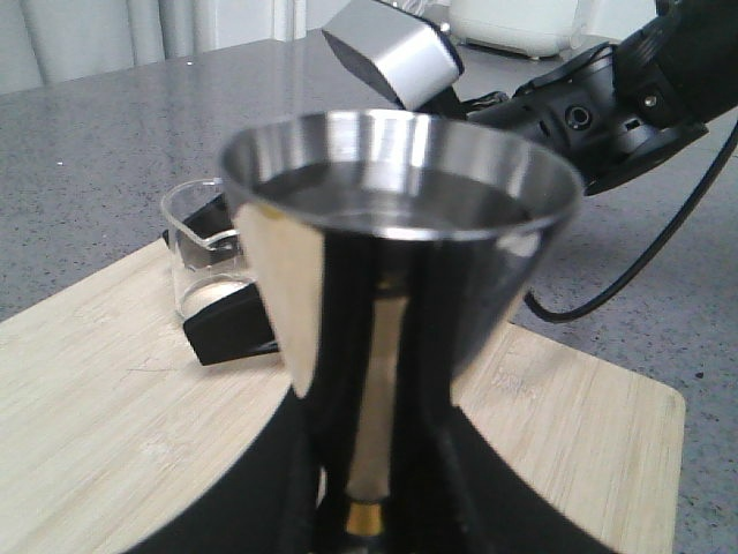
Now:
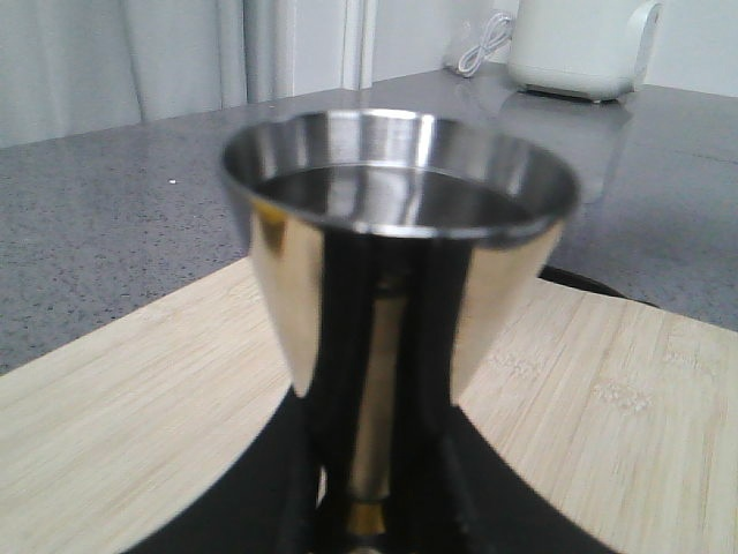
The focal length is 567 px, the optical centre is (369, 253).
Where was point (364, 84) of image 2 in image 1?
[298, 34]
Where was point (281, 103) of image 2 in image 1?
[204, 58]
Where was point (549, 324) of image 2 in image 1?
hidden
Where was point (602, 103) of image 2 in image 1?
[540, 60]
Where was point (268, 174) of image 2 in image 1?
moved
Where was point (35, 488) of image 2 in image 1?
out of view
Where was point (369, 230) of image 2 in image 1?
moved
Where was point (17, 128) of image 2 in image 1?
out of view
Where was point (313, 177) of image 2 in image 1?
moved
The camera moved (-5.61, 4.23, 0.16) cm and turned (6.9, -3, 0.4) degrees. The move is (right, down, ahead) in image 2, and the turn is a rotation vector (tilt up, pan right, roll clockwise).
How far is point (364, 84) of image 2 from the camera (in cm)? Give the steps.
In image 1: (298, 34)
Lens distortion: small
Corrected for the turn = (298, 34) rotated by (-6.9, 3, -0.4) degrees = (329, 111)
Parallax in x = 329 − 364 = -35 px
Pixels from centre = 329 − 369 = -40 px
Depth = (focal length × move right − pixels from centre × move ahead) ÷ parallax = (567 × (-5.61) − (-40) × 0.16) ÷ (-35) = (-3180.87 − (-6.4)) ÷ (-35) = -3174.47 ÷ (-35) = 90.7 cm
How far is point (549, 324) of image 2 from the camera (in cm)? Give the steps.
In image 1: hidden, so can't triangulate
Depth ≈ 26.3 cm
